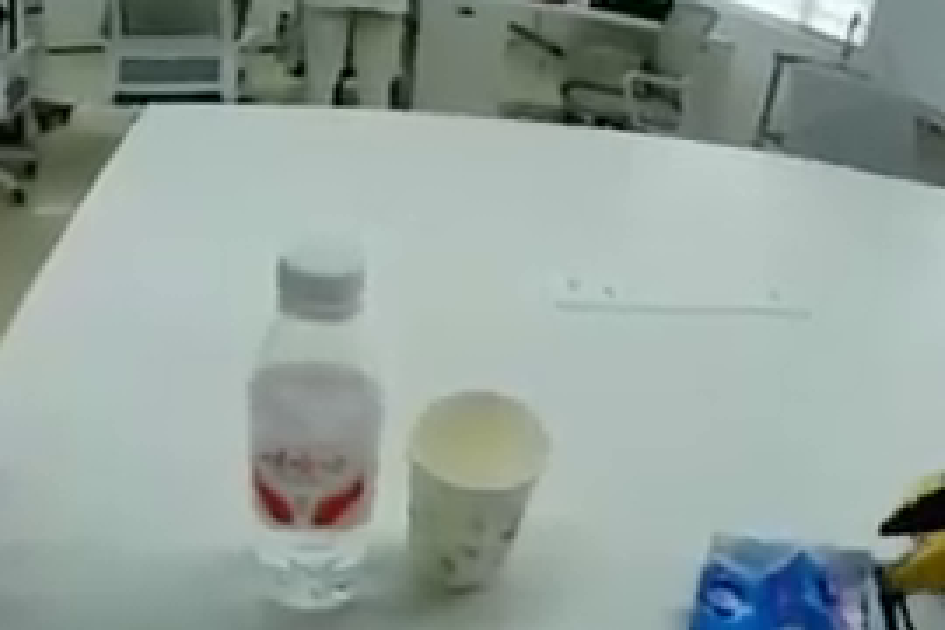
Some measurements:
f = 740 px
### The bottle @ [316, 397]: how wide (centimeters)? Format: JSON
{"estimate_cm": 5.0}

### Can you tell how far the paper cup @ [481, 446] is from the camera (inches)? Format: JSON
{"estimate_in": 13.4}

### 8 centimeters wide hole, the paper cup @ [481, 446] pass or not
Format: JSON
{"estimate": true}

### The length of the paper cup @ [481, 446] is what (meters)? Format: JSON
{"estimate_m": 0.097}

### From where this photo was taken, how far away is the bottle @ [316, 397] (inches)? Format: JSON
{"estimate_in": 10.9}

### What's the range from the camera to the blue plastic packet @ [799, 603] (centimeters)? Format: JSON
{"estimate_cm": 32.4}

